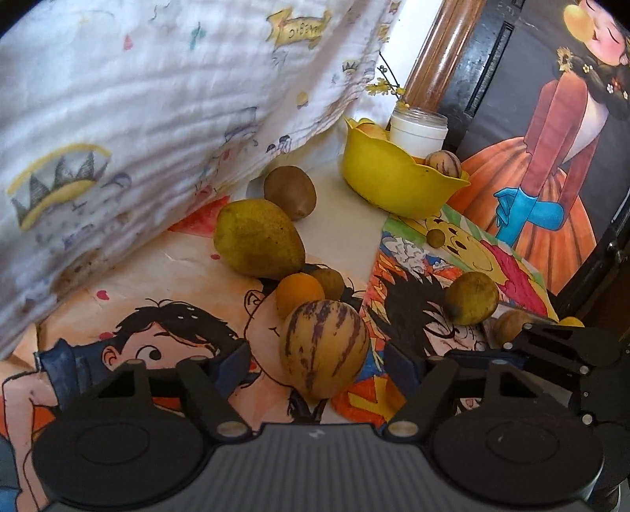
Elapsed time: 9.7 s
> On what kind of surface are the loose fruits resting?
A surface covered with cartoon illustrations
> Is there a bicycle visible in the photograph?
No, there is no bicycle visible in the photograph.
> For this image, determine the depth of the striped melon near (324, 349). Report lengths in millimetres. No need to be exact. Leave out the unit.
132
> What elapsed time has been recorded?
The recorded elapsed time is 9.7 s.
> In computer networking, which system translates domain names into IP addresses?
The Domain Name System (DNS)
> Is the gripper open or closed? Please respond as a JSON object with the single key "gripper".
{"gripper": "open"}
